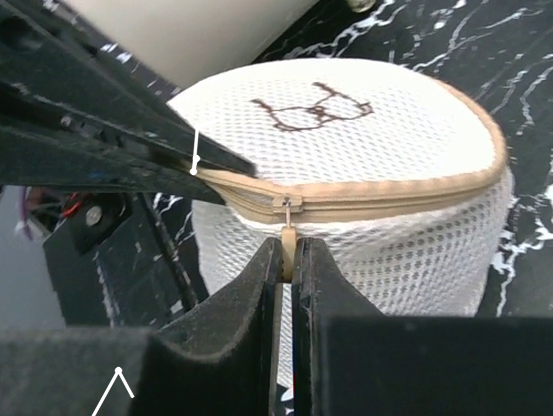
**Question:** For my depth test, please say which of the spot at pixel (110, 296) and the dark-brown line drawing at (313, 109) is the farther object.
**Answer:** the spot at pixel (110, 296)

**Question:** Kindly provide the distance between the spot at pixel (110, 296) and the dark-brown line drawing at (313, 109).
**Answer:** 32.0 cm

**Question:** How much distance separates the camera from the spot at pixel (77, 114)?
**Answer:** 13.5 cm

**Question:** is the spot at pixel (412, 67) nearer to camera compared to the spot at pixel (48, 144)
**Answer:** nope

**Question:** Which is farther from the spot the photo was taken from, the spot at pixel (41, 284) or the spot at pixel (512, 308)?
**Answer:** the spot at pixel (41, 284)

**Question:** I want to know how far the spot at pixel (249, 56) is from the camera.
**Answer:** 37.2 cm

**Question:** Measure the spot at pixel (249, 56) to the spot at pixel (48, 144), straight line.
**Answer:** 26.3 cm

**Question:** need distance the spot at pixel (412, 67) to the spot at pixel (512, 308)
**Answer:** 18.8 cm

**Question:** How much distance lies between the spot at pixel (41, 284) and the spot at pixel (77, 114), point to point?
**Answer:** 41.5 cm

